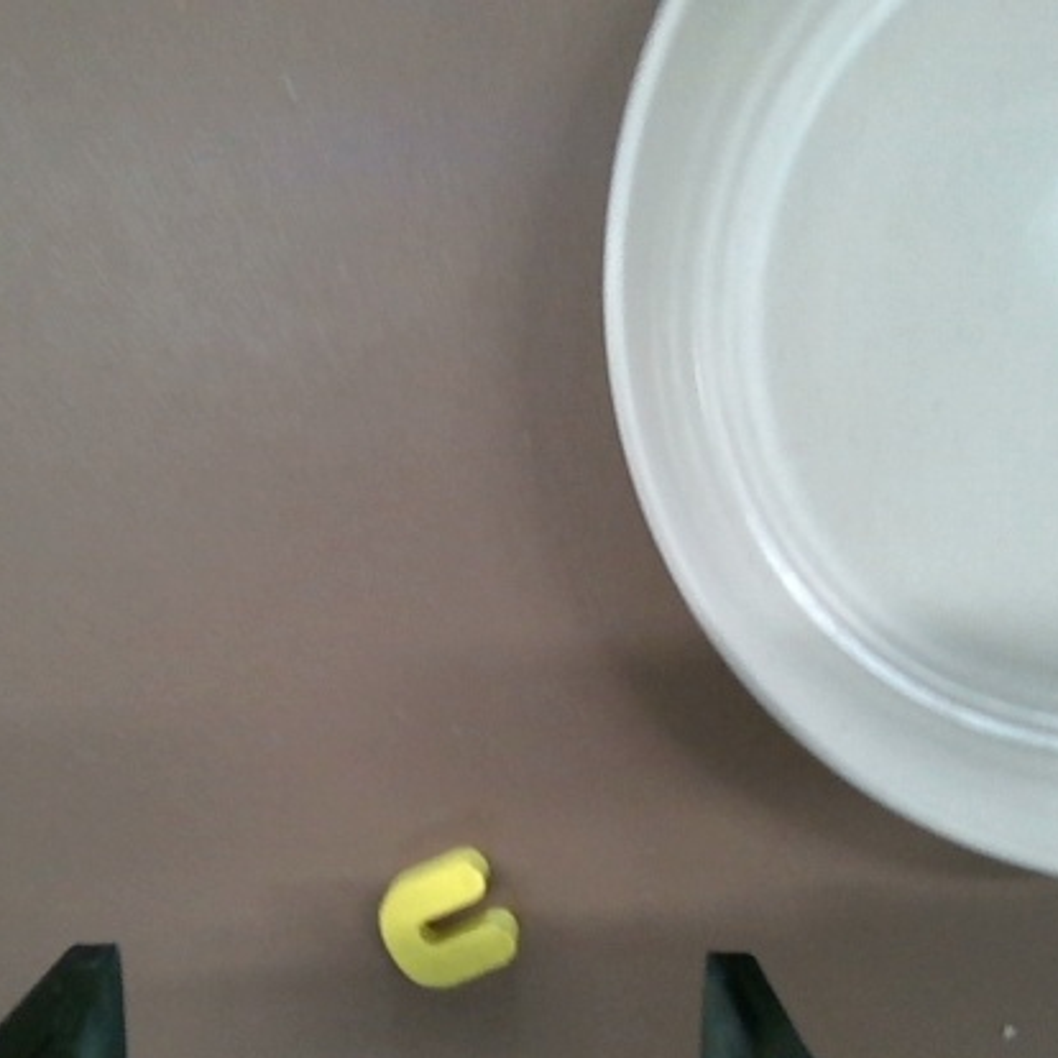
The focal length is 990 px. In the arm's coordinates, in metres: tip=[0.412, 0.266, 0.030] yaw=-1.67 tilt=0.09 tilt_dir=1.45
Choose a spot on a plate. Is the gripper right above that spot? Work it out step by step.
Plate: at (954, 261)
Going straight down, the gripper lands at: (447, 893)
Error right in the picture ≈ 0.093 m
Error up in the picture ≈ 0.120 m
Picture right, in the arm's axes = (cos(yaw), sin(yaw)) = (cos(-1.67), sin(-1.67)) = (-0.099, -0.995)
Picture up, in the arm's axes = (-sin(yaw), cos(yaw)) = (0.995, -0.099)
Move = error right × picture right + error up × picture up = 0.093 × (-0.099, -0.995) + 0.120 × (0.995, -0.099) = (0.110, -0.104) m
New position = tip + move = (0.412, 0.266) + (0.110, -0.104) = (0.522, 0.162) m
Distance to move = √(0.110² + (-0.104)²) = 0.151 m
Lined up (within 0.02 m)? 0.151 ≥ 0.02, so no
